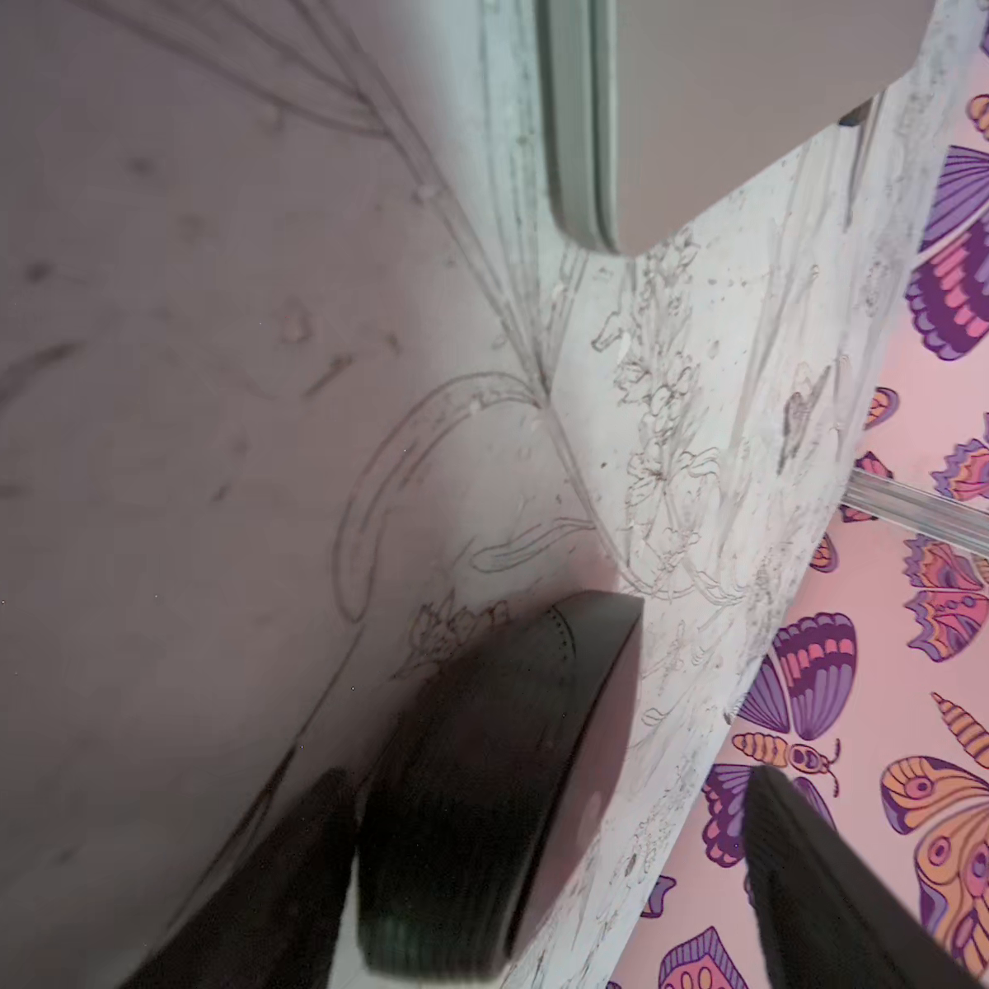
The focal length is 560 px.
From the lens, the black mouse located at column 499, row 771 is about 90 mm away.
Aligning the fingers with the black mouse located at column 499, row 771, as seen in the wrist camera, takes a vertical move of 9 mm up.
The horizontal offset in the image from the tool tip to the black mouse located at column 499, row 771 is 9 mm left.
